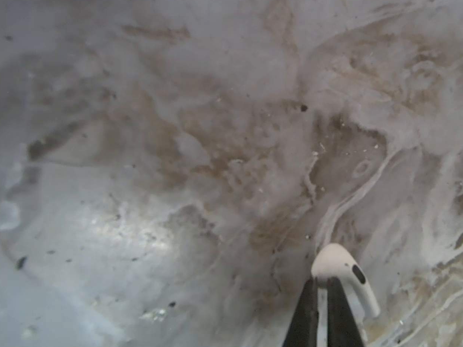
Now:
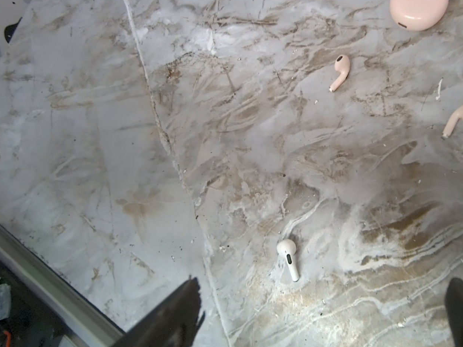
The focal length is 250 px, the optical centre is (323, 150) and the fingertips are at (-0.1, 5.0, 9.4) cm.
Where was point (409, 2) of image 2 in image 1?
out of view
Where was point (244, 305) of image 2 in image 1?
out of view
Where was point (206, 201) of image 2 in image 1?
[46, 211]
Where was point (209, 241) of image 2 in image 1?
[103, 312]
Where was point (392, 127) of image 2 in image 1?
out of view
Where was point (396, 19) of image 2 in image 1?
out of view
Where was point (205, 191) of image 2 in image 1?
[31, 179]
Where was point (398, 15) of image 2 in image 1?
out of view
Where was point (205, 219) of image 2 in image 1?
[64, 259]
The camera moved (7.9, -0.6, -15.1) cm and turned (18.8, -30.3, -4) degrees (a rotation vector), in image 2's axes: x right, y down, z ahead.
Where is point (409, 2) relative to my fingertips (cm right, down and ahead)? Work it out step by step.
Same point in image 1: out of view, so can't triangulate
Estimated depth ≈ 22.0 cm
Right of the camera ≈ 7.6 cm
Down from the camera ≈ -12.2 cm
From the fingertips = (right, down, depth) − fingertips = (7.6, -12.2, 22.0) − (-0.1, 5.0, 9.4) = (7.7, -17.2, 12.6) cm
Between the fingers? no
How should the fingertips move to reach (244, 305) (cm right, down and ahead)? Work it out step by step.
Same point in image 1: out of view, so can't triangulate
Estimated depth ≈ 22.2 cm
Right of the camera ≈ -7.0 cm
Down from the camera ≈ 12.9 cm
From the fingertips = (right, down, depth) − fingertips = (-7.0, 12.9, 22.2) − (-0.1, 5.0, 9.4) = (-6.9, 7.9, 12.8) cm
Between the fingers? no
